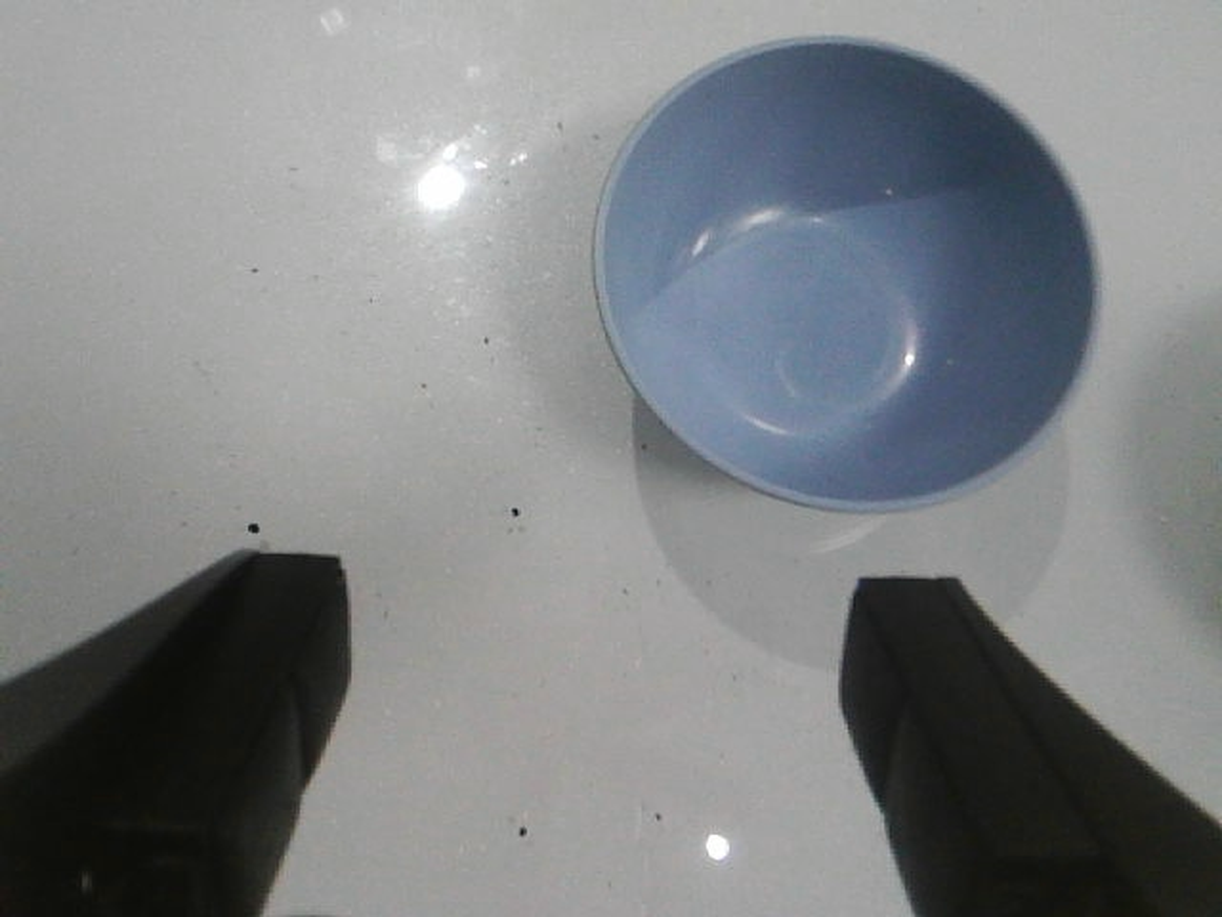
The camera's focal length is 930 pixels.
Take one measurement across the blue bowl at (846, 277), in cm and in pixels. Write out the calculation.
Physical size ≈ 13.2 cm
Edges: (616, 161), (1069, 387)
Size in the image = √((1069 - 616)² + (387 - 161)²) = 506 px
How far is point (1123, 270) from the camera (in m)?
0.310
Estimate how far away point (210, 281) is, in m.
0.303
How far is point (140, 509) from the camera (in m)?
0.284
